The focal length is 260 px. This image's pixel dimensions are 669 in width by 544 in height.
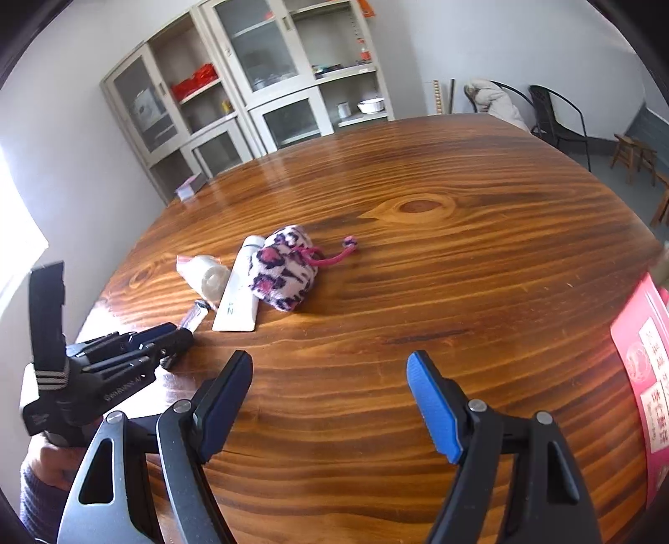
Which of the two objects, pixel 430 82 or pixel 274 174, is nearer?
pixel 274 174

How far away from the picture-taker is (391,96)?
143.2 centimetres

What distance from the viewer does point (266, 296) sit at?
189mm

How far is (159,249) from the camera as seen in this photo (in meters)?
0.42

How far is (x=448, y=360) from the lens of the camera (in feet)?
0.47

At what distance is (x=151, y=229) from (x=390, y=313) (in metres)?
0.67

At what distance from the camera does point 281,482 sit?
117mm

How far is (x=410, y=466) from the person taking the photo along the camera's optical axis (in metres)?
0.11

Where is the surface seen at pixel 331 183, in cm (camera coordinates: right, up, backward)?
(0.5, 15.0, -35.8)

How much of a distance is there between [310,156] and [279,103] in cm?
107.7

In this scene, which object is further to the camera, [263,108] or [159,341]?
[263,108]

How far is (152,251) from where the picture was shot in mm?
436

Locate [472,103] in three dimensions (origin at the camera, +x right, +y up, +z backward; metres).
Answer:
(0.964, 1.219, -1.194)

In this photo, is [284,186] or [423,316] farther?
[284,186]

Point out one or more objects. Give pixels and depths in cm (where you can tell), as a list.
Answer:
- red container (644, 376)
- pouch (284, 268): 18.8 cm

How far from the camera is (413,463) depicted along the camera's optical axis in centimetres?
10.7

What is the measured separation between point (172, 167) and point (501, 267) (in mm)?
2002

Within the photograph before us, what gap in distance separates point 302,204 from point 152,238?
41.4 cm
